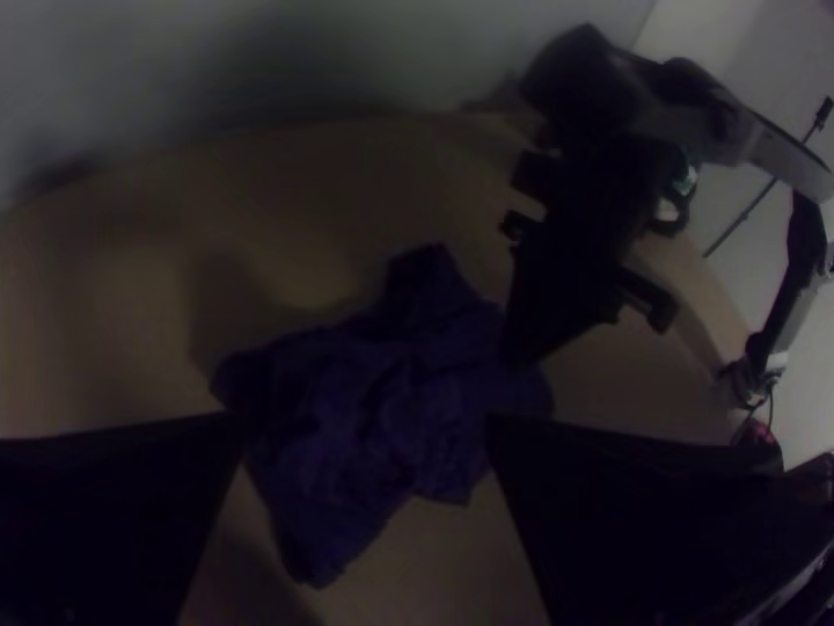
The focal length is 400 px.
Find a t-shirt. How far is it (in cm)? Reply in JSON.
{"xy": [394, 387], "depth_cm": 31.1}
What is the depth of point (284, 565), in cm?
27.2
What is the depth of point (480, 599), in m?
0.276
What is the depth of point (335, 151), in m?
0.543
